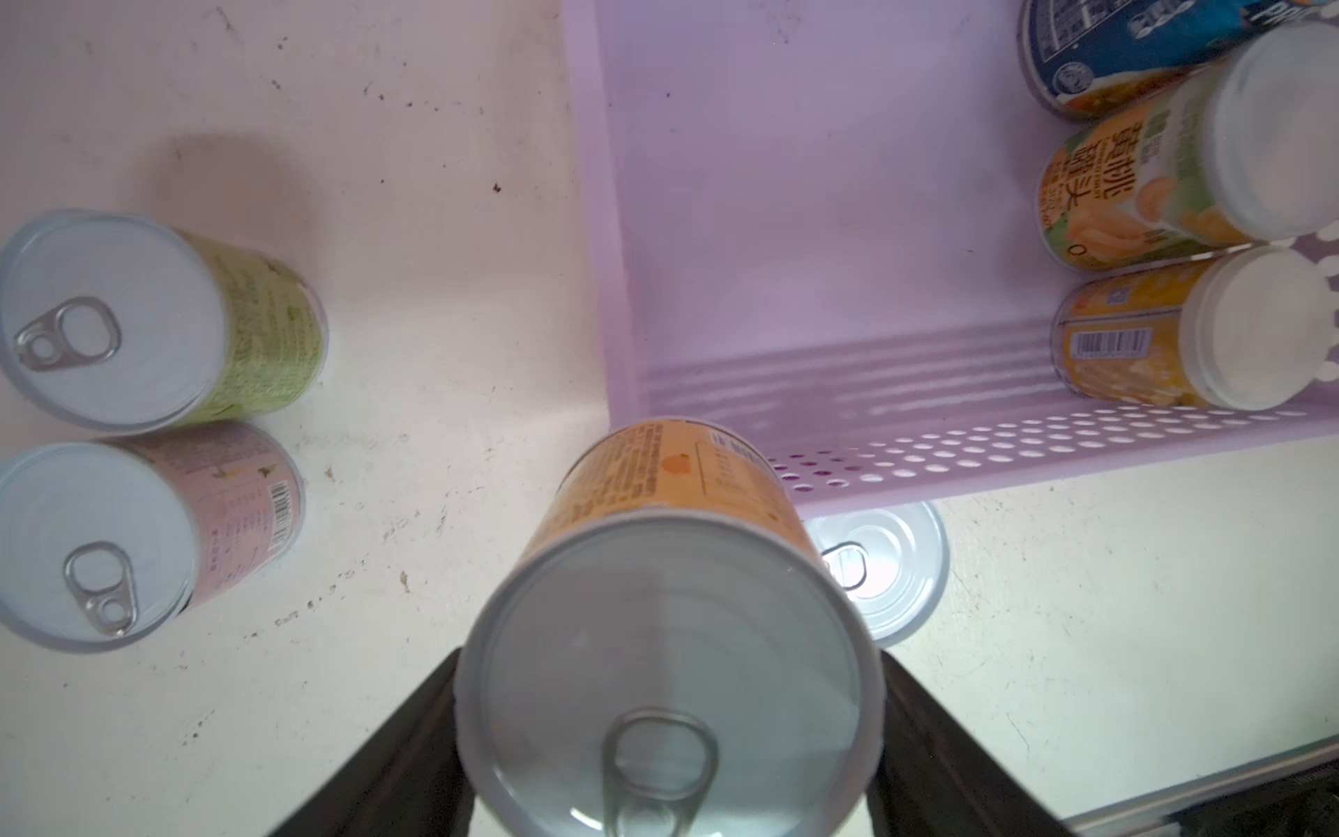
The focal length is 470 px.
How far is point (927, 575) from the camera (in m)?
0.212
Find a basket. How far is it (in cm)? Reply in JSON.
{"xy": [797, 181], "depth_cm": 24.4}
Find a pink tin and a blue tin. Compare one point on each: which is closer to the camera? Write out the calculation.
Pink tin: pixel (145, 537), depth ≈ 17.3 cm
Blue tin: pixel (1130, 43), depth ≈ 21.2 cm
Depths: 17.3 < 21.2
Closer to the camera: pink tin
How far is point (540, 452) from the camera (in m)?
0.244
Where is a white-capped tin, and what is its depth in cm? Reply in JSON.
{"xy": [1189, 167], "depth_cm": 19.4}
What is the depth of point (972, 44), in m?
0.249
